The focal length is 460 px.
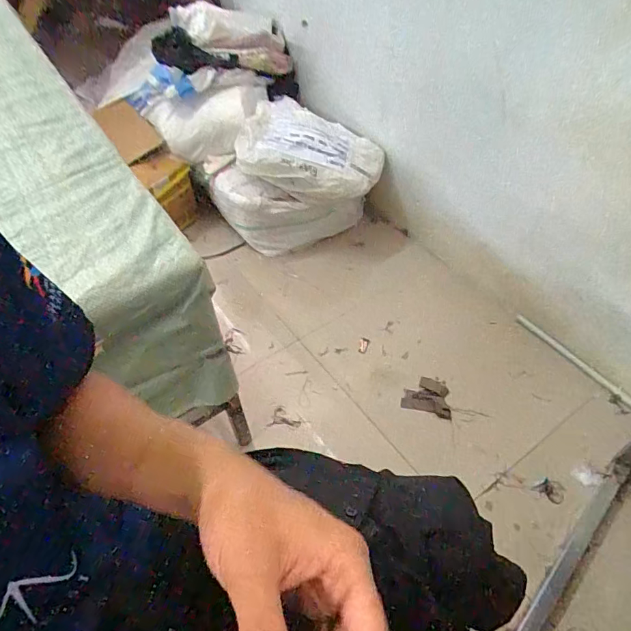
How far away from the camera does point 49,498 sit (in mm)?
322

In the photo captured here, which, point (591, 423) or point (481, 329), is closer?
point (591, 423)

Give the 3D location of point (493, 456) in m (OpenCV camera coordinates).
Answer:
(0.404, 0.320, 1.045)

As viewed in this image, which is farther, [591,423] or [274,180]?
[274,180]

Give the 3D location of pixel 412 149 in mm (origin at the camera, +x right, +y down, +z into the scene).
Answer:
(278, -473, 1314)

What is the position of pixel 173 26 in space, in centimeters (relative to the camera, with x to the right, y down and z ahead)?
(-37.1, -75.3, 119.8)

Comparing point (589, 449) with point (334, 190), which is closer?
point (589, 449)

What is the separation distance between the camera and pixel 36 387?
31.7cm

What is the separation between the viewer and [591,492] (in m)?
0.988

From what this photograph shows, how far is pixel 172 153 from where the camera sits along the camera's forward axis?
1.323 meters

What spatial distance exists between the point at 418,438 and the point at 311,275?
1.843 ft

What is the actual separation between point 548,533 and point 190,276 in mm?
868

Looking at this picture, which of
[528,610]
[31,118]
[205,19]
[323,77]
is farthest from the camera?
[323,77]

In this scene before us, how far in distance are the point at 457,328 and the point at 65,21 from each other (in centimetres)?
145.8

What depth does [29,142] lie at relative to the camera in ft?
2.118

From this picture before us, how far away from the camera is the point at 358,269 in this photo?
1404 mm

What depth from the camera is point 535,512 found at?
0.962 m

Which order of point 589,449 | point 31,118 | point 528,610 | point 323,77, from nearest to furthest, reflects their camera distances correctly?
point 31,118 < point 528,610 < point 589,449 < point 323,77

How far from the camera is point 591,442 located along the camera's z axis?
3.434 ft

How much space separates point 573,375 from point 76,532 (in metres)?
1.196

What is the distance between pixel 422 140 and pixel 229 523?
124.5 centimetres

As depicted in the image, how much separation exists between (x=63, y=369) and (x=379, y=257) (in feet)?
3.890

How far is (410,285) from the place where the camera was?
53.79 inches
